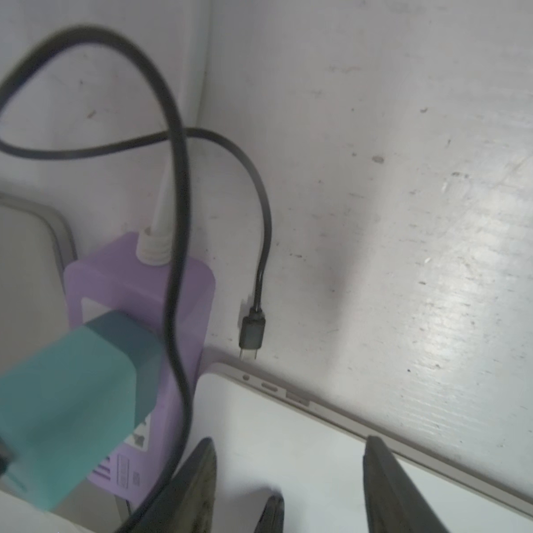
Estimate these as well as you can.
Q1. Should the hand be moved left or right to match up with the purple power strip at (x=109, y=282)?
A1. left

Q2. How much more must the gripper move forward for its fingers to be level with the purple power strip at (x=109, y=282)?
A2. 3.1 cm

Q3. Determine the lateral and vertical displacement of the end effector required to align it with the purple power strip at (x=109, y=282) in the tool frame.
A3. left by 5.6 cm; up by 3.8 cm

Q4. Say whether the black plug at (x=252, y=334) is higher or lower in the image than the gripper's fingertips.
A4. higher

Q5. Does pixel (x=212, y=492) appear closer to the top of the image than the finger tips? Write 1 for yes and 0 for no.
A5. 0

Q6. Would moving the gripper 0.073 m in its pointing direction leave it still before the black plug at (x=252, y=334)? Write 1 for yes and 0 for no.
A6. 0

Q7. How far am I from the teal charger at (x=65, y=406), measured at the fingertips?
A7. 6.0 cm

